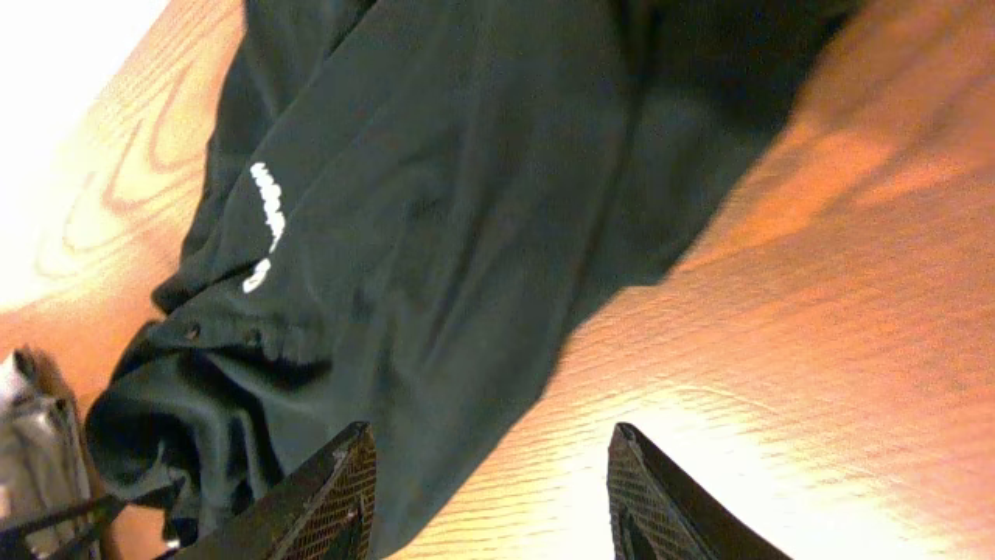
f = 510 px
measured depth of the black cloth @ [482, 154]	10.2 inches.
in-hand camera vertical offset from the gripper's centerline to the black cloth @ [482, 154]	Up: 0.8 inches.
